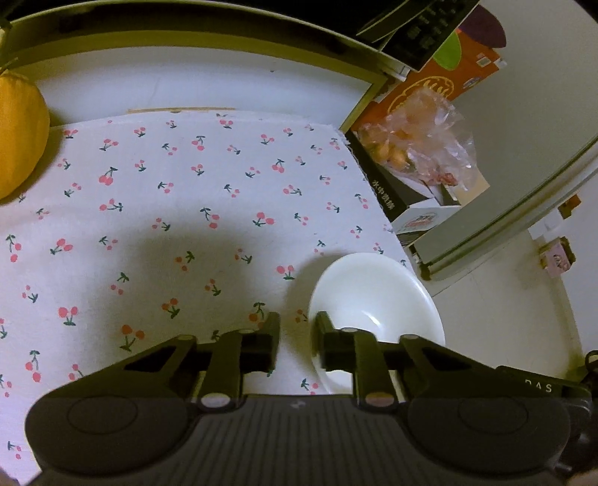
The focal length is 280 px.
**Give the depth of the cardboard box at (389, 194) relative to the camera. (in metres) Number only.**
0.479

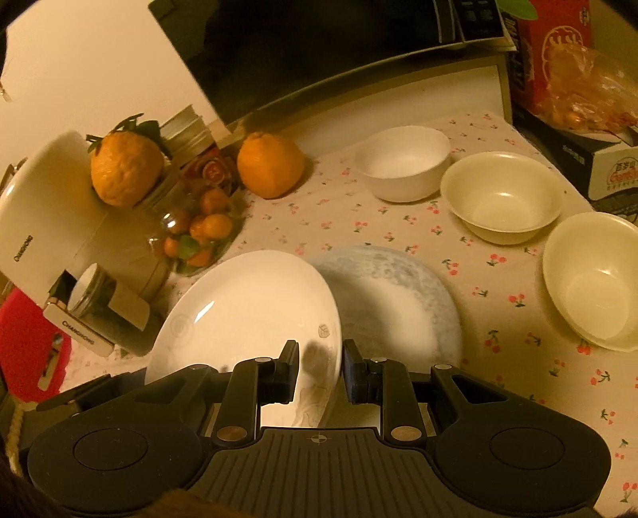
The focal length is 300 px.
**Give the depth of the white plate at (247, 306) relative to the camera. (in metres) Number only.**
0.199

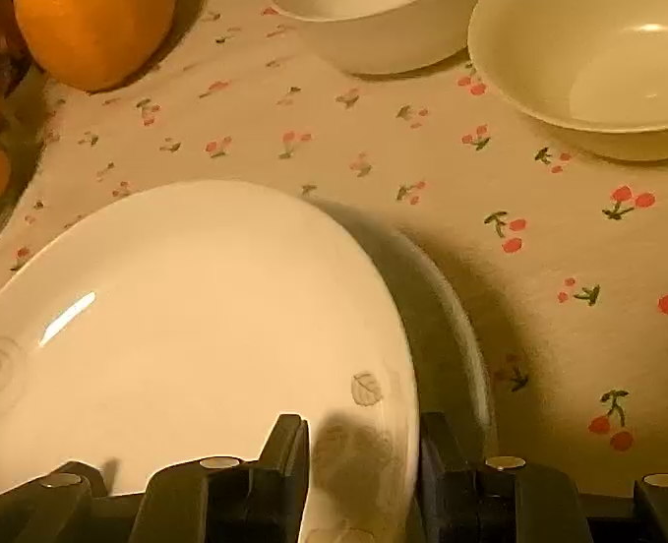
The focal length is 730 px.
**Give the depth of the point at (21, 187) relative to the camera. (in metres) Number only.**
0.384

